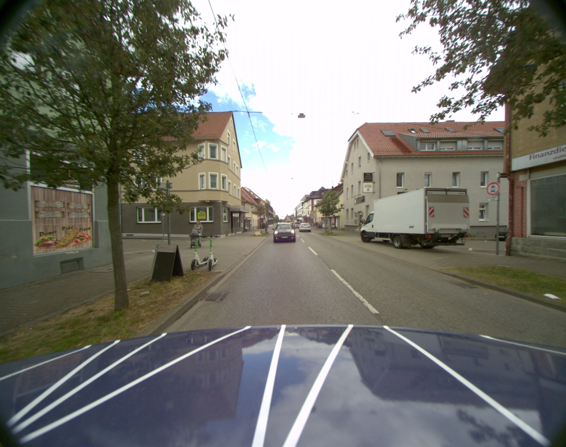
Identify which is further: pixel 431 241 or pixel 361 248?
pixel 361 248

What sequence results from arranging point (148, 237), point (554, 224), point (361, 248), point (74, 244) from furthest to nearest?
point (148, 237)
point (361, 248)
point (554, 224)
point (74, 244)

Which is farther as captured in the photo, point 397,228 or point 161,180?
point 397,228

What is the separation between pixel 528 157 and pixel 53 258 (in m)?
16.3

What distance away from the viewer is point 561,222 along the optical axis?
22.1 ft

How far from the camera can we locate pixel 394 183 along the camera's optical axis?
1988 centimetres

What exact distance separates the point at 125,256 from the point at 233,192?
15923mm

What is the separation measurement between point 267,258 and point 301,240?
904cm

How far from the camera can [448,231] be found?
29.2 ft

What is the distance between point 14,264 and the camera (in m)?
4.79

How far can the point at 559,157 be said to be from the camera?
21.3 ft

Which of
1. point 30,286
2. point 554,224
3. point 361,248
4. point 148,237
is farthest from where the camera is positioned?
point 148,237

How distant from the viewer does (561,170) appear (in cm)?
668

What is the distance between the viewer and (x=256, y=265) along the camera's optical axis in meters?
8.04

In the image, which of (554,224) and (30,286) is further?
(554,224)

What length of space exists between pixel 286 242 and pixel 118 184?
13.4 metres

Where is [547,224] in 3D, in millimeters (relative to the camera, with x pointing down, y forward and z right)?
(-54, 7155, 9470)

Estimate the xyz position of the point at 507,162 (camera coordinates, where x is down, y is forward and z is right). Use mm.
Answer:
(-2602, 8117, 9126)

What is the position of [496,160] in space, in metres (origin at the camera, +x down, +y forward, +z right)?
(-6.49, 19.83, 21.22)

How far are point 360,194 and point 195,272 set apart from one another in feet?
74.1

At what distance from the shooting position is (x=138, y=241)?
16.7 metres

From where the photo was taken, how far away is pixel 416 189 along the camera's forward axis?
65.3 feet

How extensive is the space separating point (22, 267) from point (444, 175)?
27.7 m
